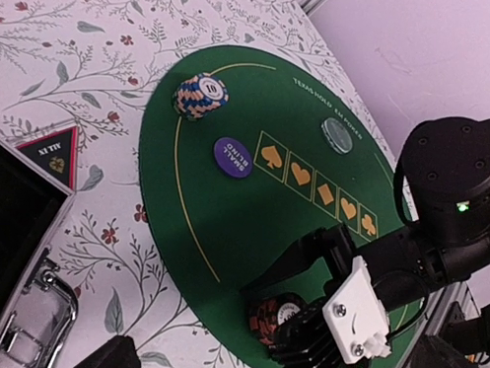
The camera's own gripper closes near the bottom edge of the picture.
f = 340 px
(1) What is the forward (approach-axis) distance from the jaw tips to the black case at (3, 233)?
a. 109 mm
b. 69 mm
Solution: b
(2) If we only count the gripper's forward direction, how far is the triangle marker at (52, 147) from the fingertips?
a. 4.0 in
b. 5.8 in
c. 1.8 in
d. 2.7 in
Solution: b
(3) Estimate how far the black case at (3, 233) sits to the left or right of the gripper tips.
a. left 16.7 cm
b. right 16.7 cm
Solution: a
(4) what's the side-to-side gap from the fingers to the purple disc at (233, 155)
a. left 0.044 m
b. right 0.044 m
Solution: a
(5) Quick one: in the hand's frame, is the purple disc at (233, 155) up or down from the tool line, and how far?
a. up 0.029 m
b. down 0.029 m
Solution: b
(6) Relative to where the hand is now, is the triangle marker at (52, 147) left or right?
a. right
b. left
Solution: b
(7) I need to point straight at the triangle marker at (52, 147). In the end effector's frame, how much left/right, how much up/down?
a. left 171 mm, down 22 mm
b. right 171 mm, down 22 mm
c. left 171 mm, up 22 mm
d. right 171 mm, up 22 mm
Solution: c
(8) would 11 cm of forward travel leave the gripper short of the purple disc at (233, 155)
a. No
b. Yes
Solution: b
